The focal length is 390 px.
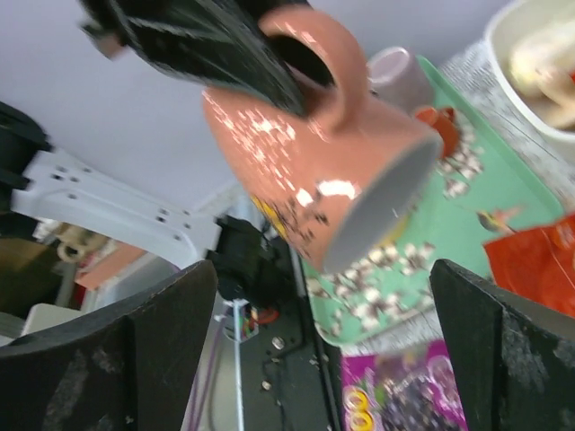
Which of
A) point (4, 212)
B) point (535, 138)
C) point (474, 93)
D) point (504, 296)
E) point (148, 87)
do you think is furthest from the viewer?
point (148, 87)

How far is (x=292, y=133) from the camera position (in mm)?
152

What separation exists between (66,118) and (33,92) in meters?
0.06

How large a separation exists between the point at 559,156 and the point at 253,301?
0.42m

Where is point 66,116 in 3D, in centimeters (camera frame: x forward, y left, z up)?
(68.5, 36.6, 16.6)

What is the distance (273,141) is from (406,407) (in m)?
0.26

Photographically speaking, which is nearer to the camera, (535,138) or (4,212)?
(4,212)

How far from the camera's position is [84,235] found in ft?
3.19

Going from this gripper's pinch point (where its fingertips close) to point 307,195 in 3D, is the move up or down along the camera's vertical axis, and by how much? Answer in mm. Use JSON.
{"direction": "up", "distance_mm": 28}

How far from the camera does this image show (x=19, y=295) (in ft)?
8.02

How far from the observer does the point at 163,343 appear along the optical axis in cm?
10.5

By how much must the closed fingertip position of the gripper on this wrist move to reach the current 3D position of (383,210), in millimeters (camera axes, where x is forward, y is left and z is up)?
(19, -28, 22)

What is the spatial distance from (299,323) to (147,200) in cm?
24.3

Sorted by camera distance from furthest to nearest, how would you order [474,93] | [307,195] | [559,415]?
[474,93], [307,195], [559,415]

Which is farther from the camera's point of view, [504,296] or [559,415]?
[504,296]

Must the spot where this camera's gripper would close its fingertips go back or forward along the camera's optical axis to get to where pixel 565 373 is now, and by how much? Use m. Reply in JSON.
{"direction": "back", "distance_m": 0.087}

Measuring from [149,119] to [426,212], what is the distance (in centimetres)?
50.1

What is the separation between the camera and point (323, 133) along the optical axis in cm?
14.4

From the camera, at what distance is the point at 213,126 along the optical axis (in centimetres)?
18.6

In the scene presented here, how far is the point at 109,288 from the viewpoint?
915 millimetres

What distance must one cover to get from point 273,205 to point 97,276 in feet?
2.96

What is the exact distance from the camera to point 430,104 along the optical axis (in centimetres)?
58.5

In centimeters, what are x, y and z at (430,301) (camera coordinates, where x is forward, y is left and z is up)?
(41.9, -16.0, -9.6)

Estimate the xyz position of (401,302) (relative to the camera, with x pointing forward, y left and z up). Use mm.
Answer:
(441, -133, -101)

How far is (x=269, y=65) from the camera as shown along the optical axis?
14.0cm

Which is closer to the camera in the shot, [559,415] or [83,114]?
[559,415]

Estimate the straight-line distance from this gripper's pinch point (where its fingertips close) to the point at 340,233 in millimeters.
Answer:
15
